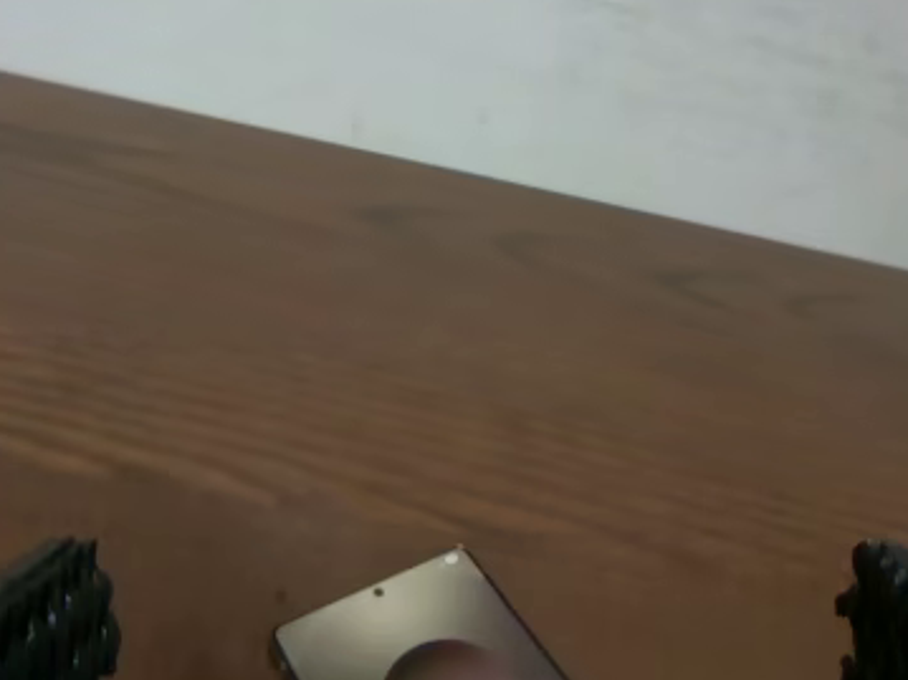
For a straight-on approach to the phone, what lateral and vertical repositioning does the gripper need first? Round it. Left 3 centimetres / down 15 centimetres
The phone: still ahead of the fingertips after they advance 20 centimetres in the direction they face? No
